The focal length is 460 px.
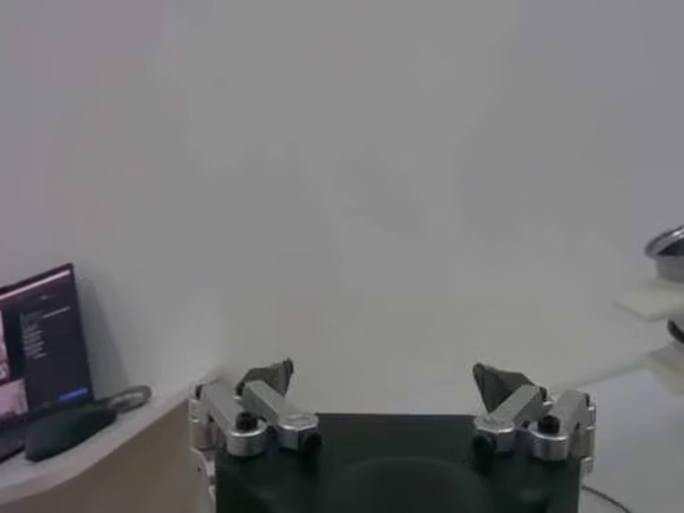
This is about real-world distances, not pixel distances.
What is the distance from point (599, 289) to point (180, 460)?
2.459ft

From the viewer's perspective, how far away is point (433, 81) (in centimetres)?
68.9

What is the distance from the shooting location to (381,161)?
71.1 centimetres

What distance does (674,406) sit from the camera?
0.50 meters

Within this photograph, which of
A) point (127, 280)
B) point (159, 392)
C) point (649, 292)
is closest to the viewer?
point (649, 292)

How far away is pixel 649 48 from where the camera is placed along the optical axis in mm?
625

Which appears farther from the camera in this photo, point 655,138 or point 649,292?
point 655,138

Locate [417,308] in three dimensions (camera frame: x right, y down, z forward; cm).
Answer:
(11.8, 8.1, 70.8)

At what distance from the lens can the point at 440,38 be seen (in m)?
0.69

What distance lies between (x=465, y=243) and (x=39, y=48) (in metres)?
0.81

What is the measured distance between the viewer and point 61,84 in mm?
828

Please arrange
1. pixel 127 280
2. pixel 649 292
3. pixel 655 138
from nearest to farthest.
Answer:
pixel 649 292 < pixel 655 138 < pixel 127 280

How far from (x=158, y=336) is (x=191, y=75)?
17.45 inches

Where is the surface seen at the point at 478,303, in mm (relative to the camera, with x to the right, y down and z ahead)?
(209, 71, 688)

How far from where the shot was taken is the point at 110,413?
601 mm

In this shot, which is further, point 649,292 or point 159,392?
point 159,392

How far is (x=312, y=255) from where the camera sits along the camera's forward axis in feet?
2.43

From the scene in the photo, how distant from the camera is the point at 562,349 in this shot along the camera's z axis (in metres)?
0.67

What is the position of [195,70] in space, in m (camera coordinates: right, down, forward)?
(-0.239, -0.306, 0.772)

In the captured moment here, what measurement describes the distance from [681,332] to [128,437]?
1.889ft

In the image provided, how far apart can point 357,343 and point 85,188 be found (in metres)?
0.55

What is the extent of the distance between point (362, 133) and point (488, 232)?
24.5 centimetres

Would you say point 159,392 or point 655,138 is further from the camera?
point 159,392
